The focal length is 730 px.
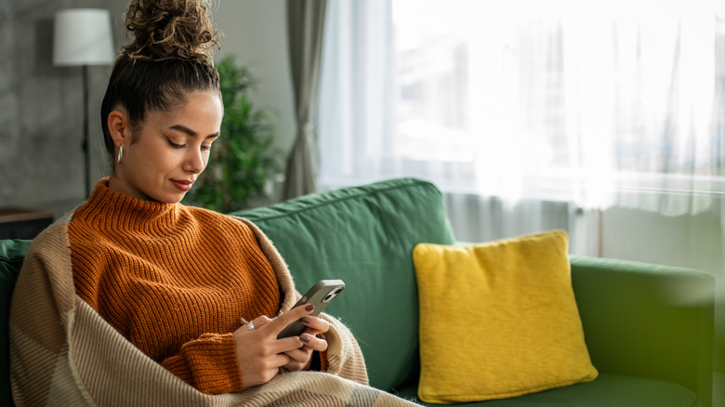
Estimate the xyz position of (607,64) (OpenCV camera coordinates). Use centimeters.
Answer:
(93, -53, 279)

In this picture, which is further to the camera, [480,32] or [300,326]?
[480,32]

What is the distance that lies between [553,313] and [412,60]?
5.66 feet

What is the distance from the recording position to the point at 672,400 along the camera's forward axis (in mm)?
1814

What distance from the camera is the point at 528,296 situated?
195cm

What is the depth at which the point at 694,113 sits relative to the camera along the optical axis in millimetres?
2611

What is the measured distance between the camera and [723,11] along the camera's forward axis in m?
2.52

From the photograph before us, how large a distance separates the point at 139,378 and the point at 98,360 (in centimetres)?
7

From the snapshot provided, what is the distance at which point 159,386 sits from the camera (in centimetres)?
117

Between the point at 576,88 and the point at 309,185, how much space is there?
1367 millimetres

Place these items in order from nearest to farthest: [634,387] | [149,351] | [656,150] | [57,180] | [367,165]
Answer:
[149,351]
[634,387]
[656,150]
[367,165]
[57,180]

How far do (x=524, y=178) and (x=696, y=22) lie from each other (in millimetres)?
876

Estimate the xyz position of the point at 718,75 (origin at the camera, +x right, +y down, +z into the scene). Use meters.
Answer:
(1.24, -0.44, 2.55)

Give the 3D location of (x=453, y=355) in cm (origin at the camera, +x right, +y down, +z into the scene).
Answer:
(23, 39, 186)

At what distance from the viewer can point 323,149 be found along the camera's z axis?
3721 mm

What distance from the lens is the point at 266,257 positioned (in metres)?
1.51

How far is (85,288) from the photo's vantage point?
119 centimetres

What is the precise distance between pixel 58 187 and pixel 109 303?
3423 millimetres

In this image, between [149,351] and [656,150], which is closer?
[149,351]

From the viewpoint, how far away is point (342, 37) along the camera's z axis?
3.57 m

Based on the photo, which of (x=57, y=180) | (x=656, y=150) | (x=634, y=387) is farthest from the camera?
(x=57, y=180)

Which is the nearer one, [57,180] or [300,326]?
[300,326]

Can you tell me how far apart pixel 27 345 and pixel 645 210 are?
7.39 ft
